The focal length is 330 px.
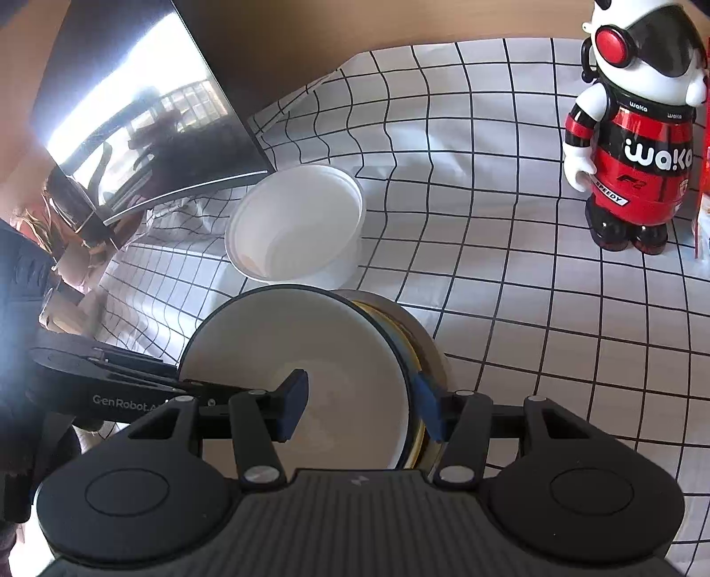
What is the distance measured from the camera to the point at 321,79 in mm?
336

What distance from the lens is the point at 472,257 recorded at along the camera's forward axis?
31.3 cm

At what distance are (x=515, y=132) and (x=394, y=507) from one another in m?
0.352

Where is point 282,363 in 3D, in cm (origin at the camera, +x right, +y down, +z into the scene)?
(-4.3, 3.5, 17.6)

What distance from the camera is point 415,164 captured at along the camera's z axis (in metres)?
0.341

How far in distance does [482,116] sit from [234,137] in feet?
0.904

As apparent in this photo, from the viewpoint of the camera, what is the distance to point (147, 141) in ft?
1.277

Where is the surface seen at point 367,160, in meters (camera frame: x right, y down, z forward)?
(0.009, -0.172, 0.383)

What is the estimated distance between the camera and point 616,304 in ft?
0.740

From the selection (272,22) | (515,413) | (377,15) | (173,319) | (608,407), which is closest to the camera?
(515,413)

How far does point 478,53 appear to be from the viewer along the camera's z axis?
0.246m

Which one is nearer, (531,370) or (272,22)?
(531,370)

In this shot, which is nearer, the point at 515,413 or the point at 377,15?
the point at 515,413

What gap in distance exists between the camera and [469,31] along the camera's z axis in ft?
0.765

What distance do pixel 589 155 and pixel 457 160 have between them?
147 mm

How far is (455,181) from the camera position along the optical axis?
322 millimetres

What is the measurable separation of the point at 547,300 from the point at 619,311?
0.232 feet

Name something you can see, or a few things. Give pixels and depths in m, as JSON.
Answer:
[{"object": "dark glossy screen", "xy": [147, 111], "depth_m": 0.331}]
